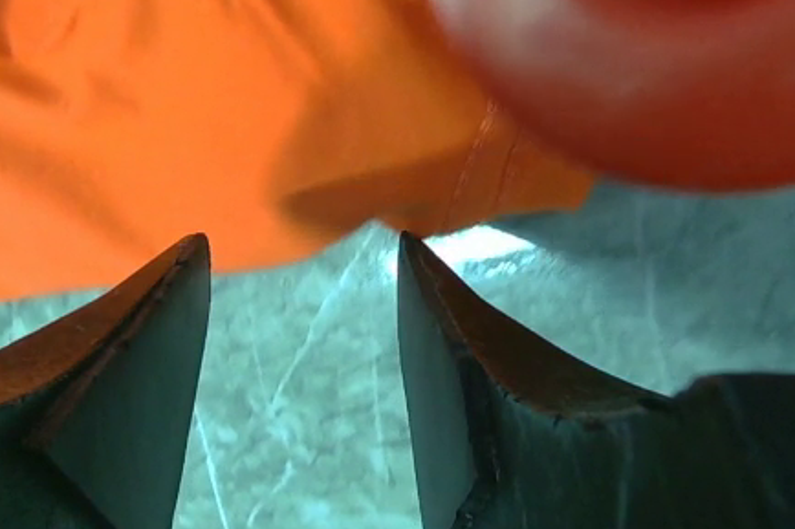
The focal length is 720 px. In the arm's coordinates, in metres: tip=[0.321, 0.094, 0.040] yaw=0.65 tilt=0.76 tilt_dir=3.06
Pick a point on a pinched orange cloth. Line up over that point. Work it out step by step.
Pinched orange cloth: at (77, 6)
Going straight down, the gripper lands at: (341, 228)
Offset right in the image: about -0.085 m
Offset up in the image: about 0.041 m
Image right, in the arm's axes = (cos(yaw), sin(yaw)) = (cos(0.65), sin(0.65)) = (0.796, 0.605)
Image up, in the arm's axes = (-sin(yaw), cos(yaw)) = (-0.605, 0.796)
Move = offset right * image right + offset up * image up = -0.085 * (0.796, 0.605) + 0.041 * (-0.605, 0.796) = (-0.092, -0.019) m
Goal = tip + move = (0.321, 0.094) + (-0.092, -0.019) = (0.229, 0.075) m
Length of the move = sqrt((-0.092)^2 + (-0.019)^2) = 0.094 m
Lined up before moving (within 0.02 m)? 0.094 >= 0.02, so no
